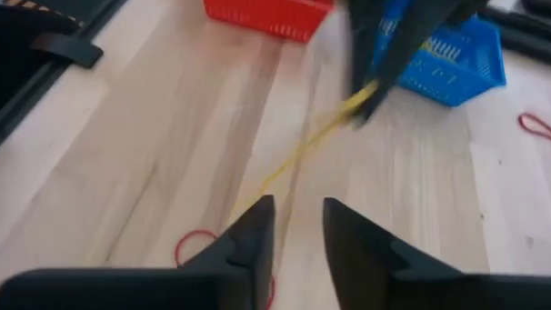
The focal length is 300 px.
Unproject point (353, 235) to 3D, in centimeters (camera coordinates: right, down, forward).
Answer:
(2.0, 2.1, 7.6)

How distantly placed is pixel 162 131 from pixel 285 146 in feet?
0.364

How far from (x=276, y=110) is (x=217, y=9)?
0.139 metres

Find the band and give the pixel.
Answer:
[304,147]

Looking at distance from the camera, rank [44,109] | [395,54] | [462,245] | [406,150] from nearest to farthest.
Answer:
[395,54]
[44,109]
[462,245]
[406,150]

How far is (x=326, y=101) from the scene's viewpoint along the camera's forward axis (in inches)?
12.59

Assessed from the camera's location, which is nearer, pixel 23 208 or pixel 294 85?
pixel 23 208

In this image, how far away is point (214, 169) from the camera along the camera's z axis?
0.827 ft

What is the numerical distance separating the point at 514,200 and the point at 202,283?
0.378 metres

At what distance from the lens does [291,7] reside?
1.040 feet

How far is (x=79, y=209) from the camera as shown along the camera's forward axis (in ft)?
0.700

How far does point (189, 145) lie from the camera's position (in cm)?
25.8

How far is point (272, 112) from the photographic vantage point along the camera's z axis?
0.970ft

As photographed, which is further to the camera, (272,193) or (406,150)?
(406,150)

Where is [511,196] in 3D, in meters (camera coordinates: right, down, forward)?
(0.249, 0.044, 0.311)

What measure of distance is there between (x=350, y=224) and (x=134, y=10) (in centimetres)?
34.9

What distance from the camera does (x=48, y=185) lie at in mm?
217

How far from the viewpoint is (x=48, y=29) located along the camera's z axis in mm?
285
